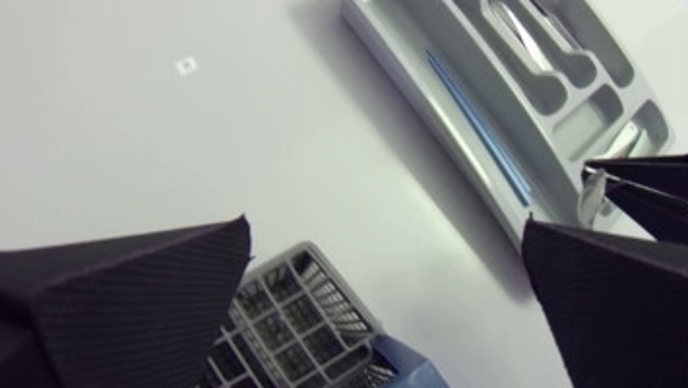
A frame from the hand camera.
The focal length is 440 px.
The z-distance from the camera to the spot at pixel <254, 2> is 41.2 cm.
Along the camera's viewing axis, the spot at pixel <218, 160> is 36.0 cm out.
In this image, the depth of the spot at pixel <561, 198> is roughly 38.4 cm.
